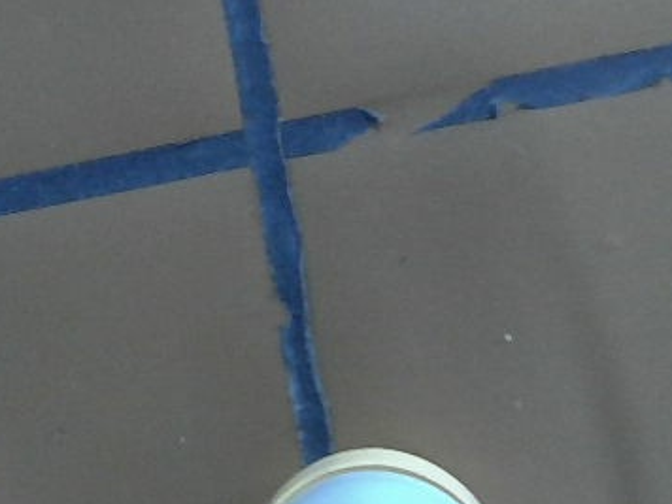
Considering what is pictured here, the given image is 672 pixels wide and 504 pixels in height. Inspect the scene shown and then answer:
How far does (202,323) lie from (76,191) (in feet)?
0.162

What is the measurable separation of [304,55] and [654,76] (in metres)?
0.088

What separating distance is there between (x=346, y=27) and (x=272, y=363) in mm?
89

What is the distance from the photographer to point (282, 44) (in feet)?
0.748

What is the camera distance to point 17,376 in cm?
23.0

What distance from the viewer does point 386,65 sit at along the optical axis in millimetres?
226

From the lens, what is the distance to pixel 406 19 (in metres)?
0.226

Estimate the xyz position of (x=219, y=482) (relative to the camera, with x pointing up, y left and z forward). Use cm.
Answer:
(-6.0, 3.0, 22.6)

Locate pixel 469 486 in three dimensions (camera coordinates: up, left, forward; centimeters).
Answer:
(-5.9, -3.3, 22.3)

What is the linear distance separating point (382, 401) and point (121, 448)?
70 millimetres

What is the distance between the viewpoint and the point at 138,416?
228mm

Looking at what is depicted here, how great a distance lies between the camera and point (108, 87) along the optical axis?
230 millimetres

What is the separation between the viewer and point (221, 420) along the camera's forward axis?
8.92 inches

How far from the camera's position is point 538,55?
0.224 m

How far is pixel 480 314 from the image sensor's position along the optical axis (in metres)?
0.224

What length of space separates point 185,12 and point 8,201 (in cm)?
7.0

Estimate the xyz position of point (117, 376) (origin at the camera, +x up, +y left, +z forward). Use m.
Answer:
(-0.033, 0.058, 0.228)
